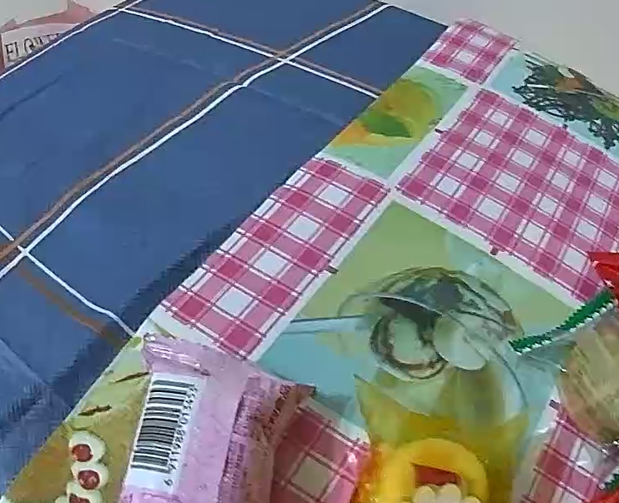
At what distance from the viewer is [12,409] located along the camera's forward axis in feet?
0.60

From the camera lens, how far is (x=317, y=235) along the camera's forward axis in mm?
249

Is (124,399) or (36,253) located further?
(36,253)

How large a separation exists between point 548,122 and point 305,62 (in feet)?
0.56

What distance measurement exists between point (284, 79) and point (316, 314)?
0.19 meters

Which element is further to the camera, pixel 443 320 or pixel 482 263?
pixel 482 263

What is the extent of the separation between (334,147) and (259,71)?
0.10 m

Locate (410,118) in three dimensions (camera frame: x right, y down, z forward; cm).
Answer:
(6.0, -8.5, 30.7)

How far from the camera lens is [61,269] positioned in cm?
23.0

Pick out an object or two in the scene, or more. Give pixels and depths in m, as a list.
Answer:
- counter (515,178): 0.279 m
- blue cloth (6,211): 0.256 m
- round green-edged snack (606,378): 0.184 m

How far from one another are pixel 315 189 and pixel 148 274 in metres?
0.10

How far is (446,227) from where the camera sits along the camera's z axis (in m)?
0.26

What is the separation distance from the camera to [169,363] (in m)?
0.17

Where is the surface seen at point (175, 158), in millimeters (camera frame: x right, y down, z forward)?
(-75, -55, 283)

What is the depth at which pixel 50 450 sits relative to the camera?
174 millimetres

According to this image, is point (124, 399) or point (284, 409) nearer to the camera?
point (284, 409)

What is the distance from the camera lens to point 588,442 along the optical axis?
188 mm

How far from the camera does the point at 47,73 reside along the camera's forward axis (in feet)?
1.16
